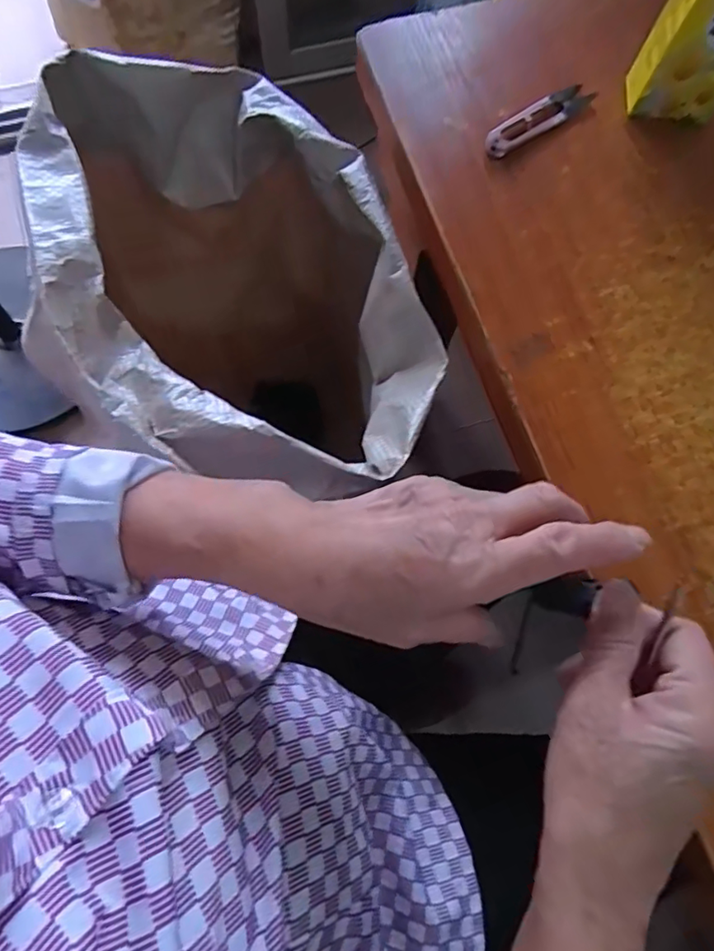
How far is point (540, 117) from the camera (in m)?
0.417
